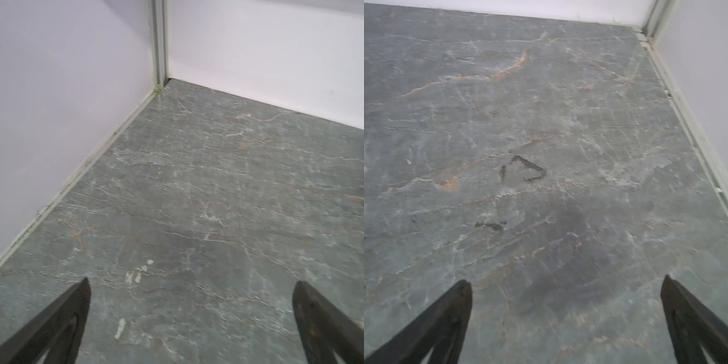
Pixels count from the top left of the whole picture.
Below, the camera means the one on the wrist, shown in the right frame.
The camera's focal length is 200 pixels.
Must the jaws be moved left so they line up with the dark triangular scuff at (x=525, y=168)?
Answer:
Yes
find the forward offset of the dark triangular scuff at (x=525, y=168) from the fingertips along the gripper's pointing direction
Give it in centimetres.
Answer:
14.5 cm.
